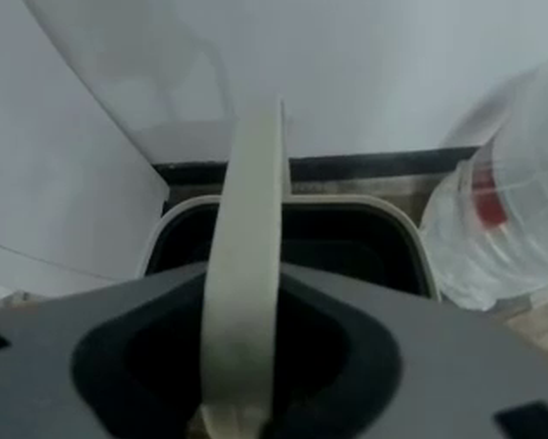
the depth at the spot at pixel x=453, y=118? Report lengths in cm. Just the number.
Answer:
40.3
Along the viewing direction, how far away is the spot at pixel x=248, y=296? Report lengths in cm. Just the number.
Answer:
8.1
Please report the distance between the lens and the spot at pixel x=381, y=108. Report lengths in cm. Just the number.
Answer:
37.5
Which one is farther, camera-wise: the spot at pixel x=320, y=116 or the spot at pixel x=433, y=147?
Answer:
spot at pixel x=433, y=147
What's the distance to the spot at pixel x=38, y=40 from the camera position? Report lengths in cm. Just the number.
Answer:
18.0
